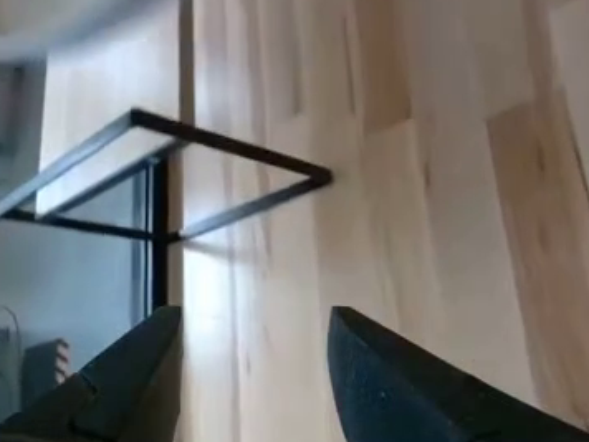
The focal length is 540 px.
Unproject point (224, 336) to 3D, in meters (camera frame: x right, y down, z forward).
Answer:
(-0.061, 0.100, 0.458)

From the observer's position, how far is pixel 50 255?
2613mm

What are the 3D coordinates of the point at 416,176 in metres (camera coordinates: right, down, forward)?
(0.079, -0.029, 0.373)

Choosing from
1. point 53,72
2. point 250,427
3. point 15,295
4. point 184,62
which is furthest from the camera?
point 15,295

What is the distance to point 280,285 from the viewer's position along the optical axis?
0.429 m

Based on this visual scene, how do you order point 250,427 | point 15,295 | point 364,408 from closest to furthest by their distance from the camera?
point 364,408 → point 250,427 → point 15,295

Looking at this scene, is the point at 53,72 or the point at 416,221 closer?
the point at 416,221

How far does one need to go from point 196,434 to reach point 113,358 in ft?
1.379

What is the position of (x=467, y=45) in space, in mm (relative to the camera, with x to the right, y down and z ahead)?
(110, -113, 369)

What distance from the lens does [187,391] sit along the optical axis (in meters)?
0.474

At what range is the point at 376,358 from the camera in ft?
0.274

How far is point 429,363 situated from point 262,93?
0.433 meters

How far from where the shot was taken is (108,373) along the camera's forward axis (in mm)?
70

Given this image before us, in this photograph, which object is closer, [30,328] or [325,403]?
[325,403]

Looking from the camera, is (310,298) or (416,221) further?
(310,298)

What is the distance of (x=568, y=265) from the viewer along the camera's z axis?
303mm

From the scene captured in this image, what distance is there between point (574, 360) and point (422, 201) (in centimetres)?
12.6

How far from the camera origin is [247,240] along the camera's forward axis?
464mm

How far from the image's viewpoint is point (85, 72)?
408 mm

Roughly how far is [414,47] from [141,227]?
0.309 m

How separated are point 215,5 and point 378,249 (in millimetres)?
341

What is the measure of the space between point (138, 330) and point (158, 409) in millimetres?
18

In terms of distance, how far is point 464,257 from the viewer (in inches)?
13.39
